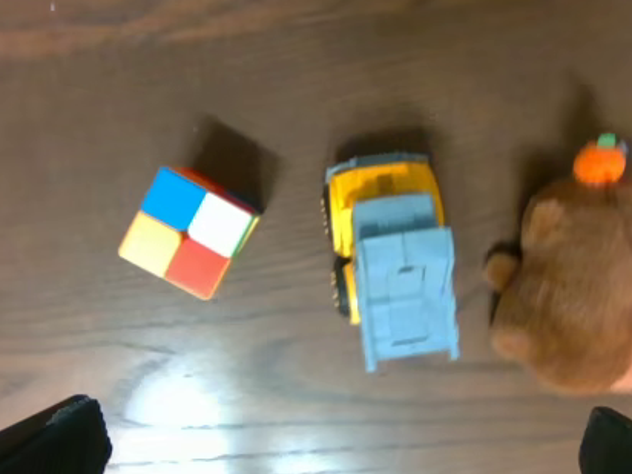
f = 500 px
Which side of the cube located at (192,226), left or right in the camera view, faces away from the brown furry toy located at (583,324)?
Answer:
left
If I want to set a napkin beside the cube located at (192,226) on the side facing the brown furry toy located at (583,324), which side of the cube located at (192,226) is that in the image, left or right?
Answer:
right
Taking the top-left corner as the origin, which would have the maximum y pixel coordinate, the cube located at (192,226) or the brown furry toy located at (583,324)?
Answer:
the brown furry toy
